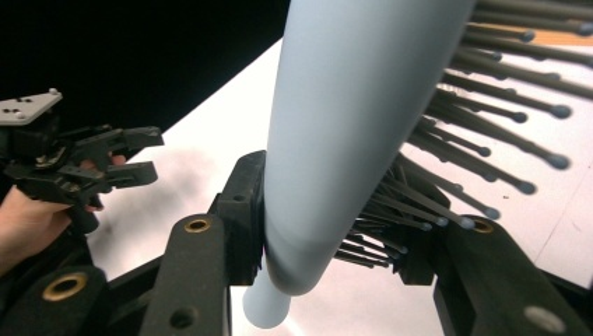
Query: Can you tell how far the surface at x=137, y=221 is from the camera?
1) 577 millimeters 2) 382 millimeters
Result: 2) 382 millimeters
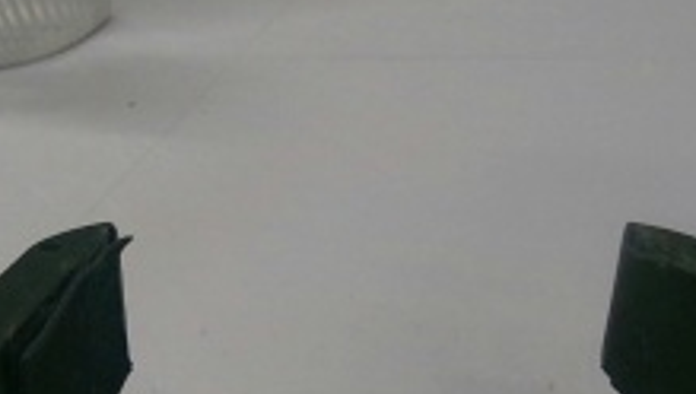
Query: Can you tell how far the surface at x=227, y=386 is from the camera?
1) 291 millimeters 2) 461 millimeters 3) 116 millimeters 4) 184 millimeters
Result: 4) 184 millimeters
